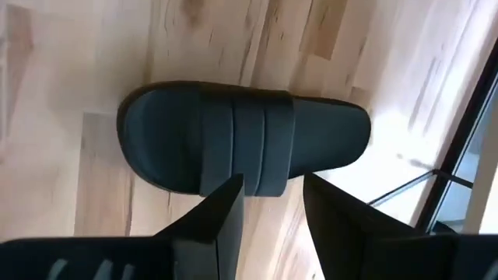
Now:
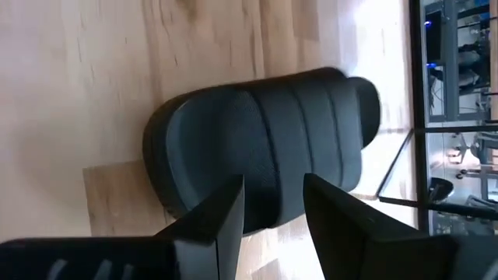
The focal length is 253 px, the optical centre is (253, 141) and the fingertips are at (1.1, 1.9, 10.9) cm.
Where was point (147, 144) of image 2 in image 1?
[119, 114]
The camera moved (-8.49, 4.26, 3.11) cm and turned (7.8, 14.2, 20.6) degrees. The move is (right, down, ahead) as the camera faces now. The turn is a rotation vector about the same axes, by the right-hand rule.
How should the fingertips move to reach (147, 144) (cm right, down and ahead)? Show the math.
Same point in image 1: (119, 114)
Lens distortion: small
Corrected for the turn = (119, 114) rotated by (-7.8, -14.2, -20.6) degrees = (29, 218)
Parallax in x = 29 - 147 = -118 px
Pixels from centre = 29 - 253 = -224 px
Depth = (focal length × move right - pixels from centre × move ahead) / parallax = (253 × (-8.49) - (-224) × 3.11) / (-118) = (-2147.97 - (-696.64)) / (-118) = -1451.33 / (-118) = 12.3 cm
Right of the camera = (x - centre x) × depth / focal length = (147 - 253) × 12.3 / 253 = -5.2 cm
Down from the camera = (y - centre y) × depth / focal length = (144 - 141) × 12.3 / 253 = 0.1 cm
From the fingertips = (right, down, depth) - fingertips = (-5.2, 0.1, 12.3) - (1.1, 1.9, 10.9) = (-6.3, -1.8, 1.4) cm
Between the fingers? no
